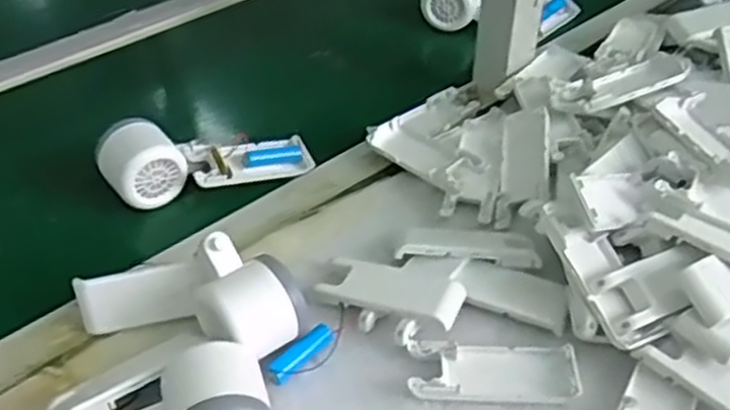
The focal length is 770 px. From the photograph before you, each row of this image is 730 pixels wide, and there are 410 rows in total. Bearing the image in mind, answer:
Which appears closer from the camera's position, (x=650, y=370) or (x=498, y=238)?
(x=650, y=370)

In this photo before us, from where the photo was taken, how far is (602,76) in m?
0.66

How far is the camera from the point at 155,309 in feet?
1.65

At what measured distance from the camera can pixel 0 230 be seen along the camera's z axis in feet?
2.04

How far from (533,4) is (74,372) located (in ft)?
1.54

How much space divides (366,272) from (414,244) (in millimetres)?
44

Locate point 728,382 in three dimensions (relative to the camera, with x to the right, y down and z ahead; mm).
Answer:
(216, 105, 467)

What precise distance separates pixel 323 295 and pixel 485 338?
0.11 metres

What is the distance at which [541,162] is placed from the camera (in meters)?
0.60

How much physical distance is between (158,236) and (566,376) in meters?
0.33

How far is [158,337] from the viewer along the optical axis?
0.50 meters

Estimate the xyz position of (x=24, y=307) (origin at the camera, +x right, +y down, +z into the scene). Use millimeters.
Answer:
(-276, 83, 618)

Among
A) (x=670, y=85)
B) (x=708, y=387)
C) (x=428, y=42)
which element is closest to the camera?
(x=708, y=387)

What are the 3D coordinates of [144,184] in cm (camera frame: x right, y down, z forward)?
(-17.1, -1.6, 59.2)

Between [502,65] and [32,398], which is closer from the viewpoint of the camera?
[32,398]

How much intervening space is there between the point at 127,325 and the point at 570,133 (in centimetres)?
37.3

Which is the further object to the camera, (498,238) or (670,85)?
(670,85)

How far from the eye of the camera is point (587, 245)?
522 mm

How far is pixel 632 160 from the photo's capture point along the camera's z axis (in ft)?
1.88

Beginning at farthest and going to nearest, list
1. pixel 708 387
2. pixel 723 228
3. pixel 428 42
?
pixel 428 42 → pixel 723 228 → pixel 708 387

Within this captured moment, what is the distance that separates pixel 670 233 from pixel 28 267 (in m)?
0.49

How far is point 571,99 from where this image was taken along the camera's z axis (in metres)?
0.63

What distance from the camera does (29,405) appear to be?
473 mm
